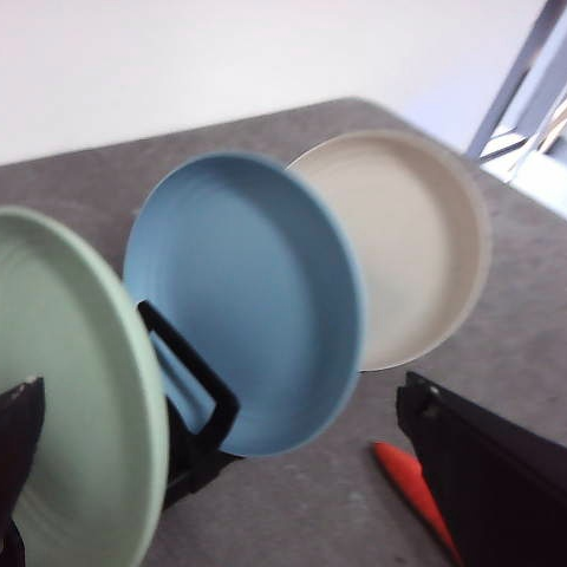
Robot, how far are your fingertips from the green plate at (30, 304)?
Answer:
20.9 cm
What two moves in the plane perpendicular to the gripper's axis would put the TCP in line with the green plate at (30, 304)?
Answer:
11.1 cm left, then 4.7 cm down
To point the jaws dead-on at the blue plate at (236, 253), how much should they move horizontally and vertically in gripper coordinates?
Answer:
0.9 cm right, then 4.2 cm down
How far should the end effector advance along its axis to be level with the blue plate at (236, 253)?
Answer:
25.2 cm
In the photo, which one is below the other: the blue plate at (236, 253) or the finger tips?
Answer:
the finger tips
